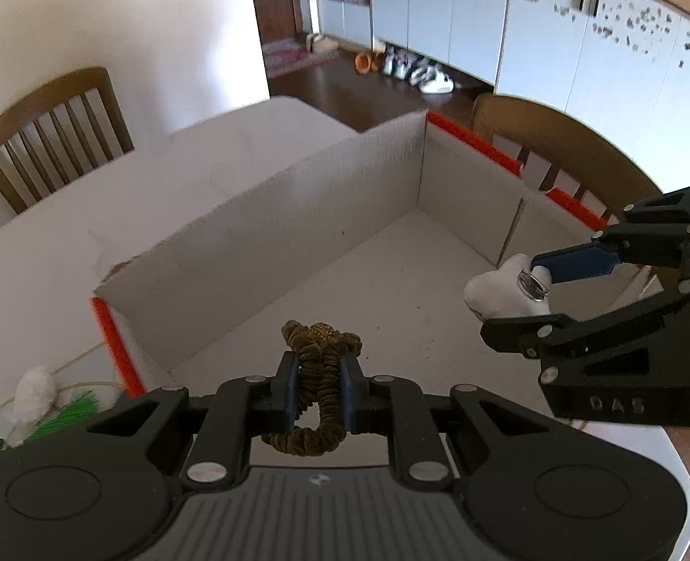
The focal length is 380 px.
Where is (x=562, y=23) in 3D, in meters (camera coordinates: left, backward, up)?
(-0.996, -1.180, 1.117)

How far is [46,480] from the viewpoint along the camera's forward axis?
4.4 cm

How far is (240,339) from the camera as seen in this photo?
0.934ft

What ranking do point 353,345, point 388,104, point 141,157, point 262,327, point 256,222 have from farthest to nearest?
point 388,104 → point 141,157 → point 262,327 → point 256,222 → point 353,345

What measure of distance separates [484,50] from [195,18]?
146.2 centimetres

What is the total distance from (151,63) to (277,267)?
1.046m

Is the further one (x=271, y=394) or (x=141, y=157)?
(x=141, y=157)

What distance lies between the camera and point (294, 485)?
5.7 centimetres

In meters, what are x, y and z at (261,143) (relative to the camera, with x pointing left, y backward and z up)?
(0.104, -0.447, 0.173)

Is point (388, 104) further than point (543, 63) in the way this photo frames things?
Yes

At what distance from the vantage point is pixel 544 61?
4.553ft

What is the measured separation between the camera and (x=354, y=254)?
0.332 meters

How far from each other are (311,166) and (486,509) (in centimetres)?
23.2

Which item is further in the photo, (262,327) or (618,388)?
(262,327)

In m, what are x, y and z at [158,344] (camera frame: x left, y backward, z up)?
(0.131, -0.242, -0.046)

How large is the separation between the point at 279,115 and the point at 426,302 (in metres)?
0.344

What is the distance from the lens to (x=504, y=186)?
0.258m

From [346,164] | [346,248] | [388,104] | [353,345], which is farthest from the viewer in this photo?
[388,104]

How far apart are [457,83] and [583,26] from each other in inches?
37.86

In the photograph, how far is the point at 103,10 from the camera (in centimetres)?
68.6

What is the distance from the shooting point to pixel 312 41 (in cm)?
240.0

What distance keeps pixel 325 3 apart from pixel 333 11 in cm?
10.1

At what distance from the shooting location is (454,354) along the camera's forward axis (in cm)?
27.4
